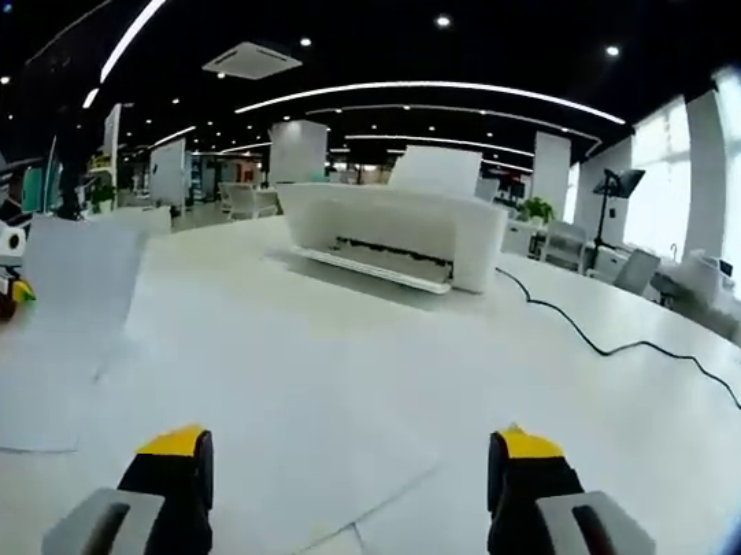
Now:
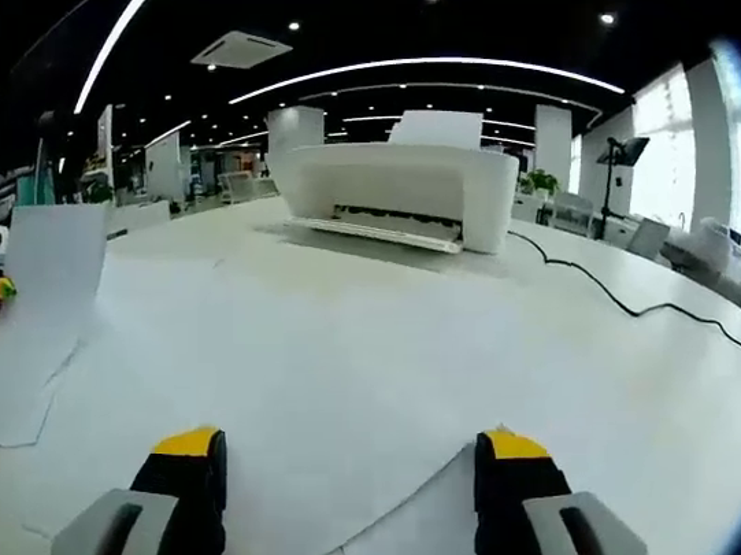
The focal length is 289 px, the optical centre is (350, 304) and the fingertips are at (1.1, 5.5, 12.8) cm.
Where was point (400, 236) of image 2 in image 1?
[396, 276]
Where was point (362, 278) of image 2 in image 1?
[361, 315]
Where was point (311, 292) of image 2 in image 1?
[318, 327]
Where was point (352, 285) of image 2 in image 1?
[353, 322]
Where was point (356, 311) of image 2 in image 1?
[357, 347]
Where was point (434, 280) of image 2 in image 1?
[425, 318]
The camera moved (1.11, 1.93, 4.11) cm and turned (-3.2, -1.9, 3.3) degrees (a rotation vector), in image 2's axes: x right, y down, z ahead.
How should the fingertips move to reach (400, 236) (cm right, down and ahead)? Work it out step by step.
In image 1: (396, 276)
Lens distortion: too large to triangulate
Estimated depth: about 34.8 cm
Right of the camera: about 6.2 cm
Down from the camera: about -8.5 cm
From the fingertips = (right, down, depth) - fingertips = (6.2, -8.5, 34.8) - (1.1, 5.5, 12.8) = (5.1, -14.0, 22.0) cm
Between the fingers? no
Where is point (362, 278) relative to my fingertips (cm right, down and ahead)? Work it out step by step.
In image 1: (361, 315)
Lens distortion: small
With the camera's turn undone = (361, 315) rotated by (3.2, 1.9, -3.3) degrees = (371, 298)
Disparity in y = 298 - 278 = 20 px
Pixels from centre = 298 - 304 = -6 px
Depth = (focal length * move down - pixels from centre * move ahead) / disparity = (289 * 1.93 - (-6) * 4.11) / 20 = (557.77 - (-24.66)) / 20 = 582.43 / 20 = 29.1 cm
Right of the camera = (x - centre x) * depth / focal length = (362 - 350) * 29.1 / 289 = 1.2 cm
Down from the camera = (y - centre y) * depth / focal length = (278 - 304) * 29.1 / 289 = -2.6 cm
From the fingertips = (right, down, depth) - fingertips = (1.2, -2.6, 29.1) - (1.1, 5.5, 12.8) = (0.1, -8.1, 16.3) cm
Between the fingers? no
